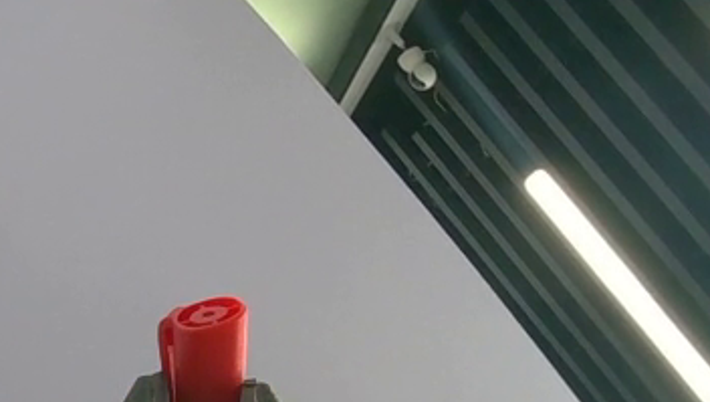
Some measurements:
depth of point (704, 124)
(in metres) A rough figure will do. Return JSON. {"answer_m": 2.20}
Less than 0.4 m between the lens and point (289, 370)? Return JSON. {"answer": false}
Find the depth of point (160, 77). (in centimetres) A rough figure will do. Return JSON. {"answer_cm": 96}
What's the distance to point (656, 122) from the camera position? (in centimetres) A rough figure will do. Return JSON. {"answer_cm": 230}
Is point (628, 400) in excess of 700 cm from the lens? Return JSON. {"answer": false}
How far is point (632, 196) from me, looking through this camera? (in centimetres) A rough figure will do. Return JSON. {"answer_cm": 250}
